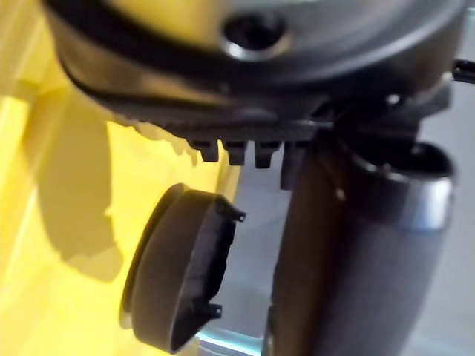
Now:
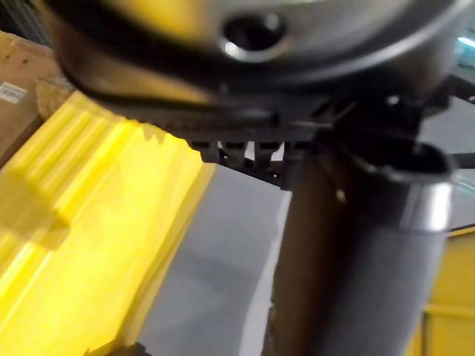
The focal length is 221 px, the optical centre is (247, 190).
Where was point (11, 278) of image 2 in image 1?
out of view
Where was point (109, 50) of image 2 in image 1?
on the gripper
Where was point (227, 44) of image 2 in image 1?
moved
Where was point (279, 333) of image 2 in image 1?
on the gripper
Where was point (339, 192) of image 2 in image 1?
on the gripper
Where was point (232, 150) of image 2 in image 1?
on the gripper
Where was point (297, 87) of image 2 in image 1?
on the gripper
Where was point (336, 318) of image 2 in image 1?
on the gripper
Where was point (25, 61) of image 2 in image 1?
out of view
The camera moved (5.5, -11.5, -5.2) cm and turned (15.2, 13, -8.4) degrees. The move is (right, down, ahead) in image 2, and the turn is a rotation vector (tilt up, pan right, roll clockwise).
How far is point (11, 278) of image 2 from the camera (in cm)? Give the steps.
Same point in image 1: out of view, so can't triangulate
Depth by eye: about 12.2 cm
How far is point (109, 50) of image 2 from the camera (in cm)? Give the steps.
Same point in image 1: it moves with the camera, so can't triangulate
Depth by eye: about 4.3 cm
